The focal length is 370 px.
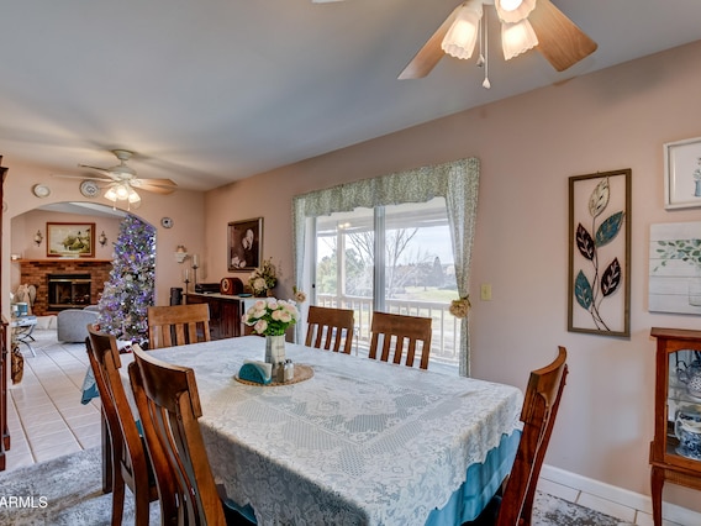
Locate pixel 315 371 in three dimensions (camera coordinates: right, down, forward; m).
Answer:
(-0.19, 0.59, 1.99)

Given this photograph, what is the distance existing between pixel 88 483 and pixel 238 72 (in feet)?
9.14

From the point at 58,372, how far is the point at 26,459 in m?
2.64

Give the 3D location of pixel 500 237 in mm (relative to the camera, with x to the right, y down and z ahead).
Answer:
(1090, -183, 2633)

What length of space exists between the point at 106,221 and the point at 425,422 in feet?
33.9

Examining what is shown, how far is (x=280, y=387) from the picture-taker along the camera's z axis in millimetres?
1722

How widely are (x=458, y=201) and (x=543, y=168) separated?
623mm

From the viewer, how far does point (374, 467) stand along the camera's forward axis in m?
1.02

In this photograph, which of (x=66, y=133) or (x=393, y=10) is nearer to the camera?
(x=393, y=10)

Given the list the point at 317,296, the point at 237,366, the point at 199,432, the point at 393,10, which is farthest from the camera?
the point at 317,296

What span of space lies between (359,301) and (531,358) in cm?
188

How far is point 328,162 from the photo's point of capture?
12.7ft

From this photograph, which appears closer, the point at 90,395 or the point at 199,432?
the point at 199,432

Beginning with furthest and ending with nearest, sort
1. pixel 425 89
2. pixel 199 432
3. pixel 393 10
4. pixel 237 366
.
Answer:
pixel 425 89
pixel 237 366
pixel 393 10
pixel 199 432

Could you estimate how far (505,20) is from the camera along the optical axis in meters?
1.24

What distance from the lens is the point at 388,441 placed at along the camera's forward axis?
3.86 ft

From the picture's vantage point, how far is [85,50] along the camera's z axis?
2045mm

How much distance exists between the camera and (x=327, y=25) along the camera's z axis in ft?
5.94

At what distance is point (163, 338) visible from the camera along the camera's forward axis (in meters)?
2.64

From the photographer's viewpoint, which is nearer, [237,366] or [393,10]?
[393,10]

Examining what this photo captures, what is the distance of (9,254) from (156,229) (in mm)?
1613

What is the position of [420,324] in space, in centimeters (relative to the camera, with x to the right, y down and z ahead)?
(43, 38, 224)

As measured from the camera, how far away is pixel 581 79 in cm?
230
